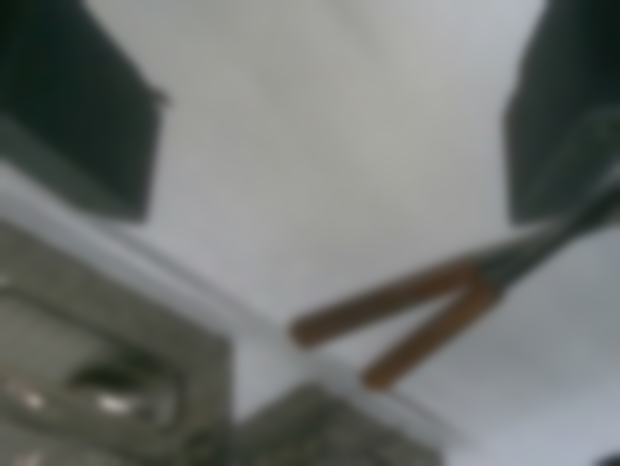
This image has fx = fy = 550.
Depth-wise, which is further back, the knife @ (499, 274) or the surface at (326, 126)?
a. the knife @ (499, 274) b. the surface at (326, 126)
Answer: a.
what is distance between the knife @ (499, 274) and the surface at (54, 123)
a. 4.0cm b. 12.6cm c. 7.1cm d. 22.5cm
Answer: d.
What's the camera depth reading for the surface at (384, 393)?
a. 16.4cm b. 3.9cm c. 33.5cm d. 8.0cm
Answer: c.
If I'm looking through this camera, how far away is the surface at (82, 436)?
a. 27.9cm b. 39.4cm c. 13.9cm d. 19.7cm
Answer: d.
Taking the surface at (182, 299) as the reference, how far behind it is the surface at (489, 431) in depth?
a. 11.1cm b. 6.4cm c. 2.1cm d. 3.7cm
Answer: a.
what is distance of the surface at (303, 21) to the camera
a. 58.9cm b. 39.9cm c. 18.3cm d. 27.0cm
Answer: c.
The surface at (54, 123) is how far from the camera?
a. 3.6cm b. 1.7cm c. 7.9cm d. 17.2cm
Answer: c.
